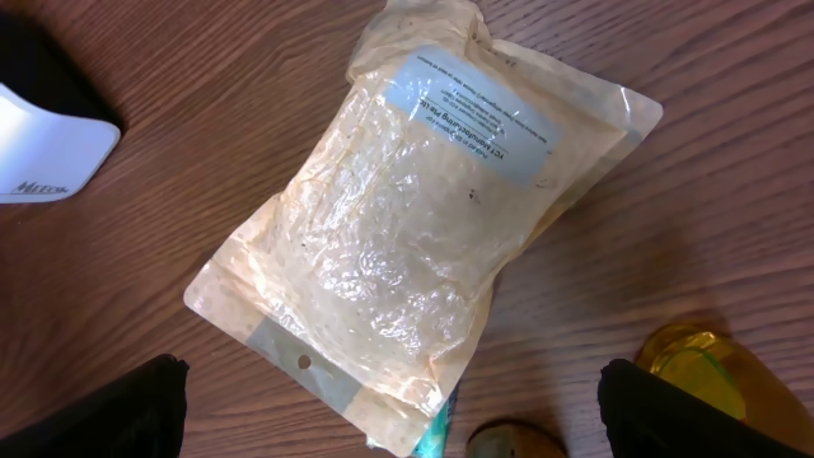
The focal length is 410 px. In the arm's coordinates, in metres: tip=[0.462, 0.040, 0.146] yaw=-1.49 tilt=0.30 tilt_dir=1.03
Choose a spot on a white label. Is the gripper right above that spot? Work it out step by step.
White label: at (448, 94)
Where the gripper would land: (461, 244)
Offset right in the image ~ -0.007 m
Offset up in the image ~ 0.069 m
Image right, in the arm's axes = (cos(yaw), sin(yaw)) = (cos(-1.49), sin(-1.49)) = (0.081, -0.997)
Image up, in the arm's axes = (-sin(yaw), cos(yaw)) = (0.997, 0.081)
Move = offset right * image right + offset up * image up = -0.007 * (0.081, -0.997) + 0.069 * (0.997, 0.081) = (0.068, 0.013) m
Target = tip + move = (0.462, 0.040) + (0.068, 0.013) = (0.530, 0.053) m
Length of the move = sqrt(0.068**2 + 0.013**2) = 0.069 m
Lined up (within 0.02 m)? 0.069 >= 0.02, so no
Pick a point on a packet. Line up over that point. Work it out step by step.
Packet: at (478, 132)
Where the gripper would land: (461, 244)
Offset right in the image ~ 0.006 m
Offset up in the image ~ 0.052 m
Image right, in the arm's axes = (cos(yaw), sin(yaw)) = (cos(-1.49), sin(-1.49)) = (0.081, -0.997)
Image up, in the arm's axes = (-sin(yaw), cos(yaw)) = (0.997, 0.081)
Move = offset right * image right + offset up * image up = 0.006 * (0.081, -0.997) + 0.052 * (0.997, 0.081) = (0.052, -0.002) m
Target = tip + move = (0.462, 0.040) + (0.052, -0.002) = (0.514, 0.038) m
Length of the move = sqrt(0.052**2 + (-0.002)**2) = 0.052 m
Lined up before moving (within 0.02 m)? 0.052 >= 0.02, so no
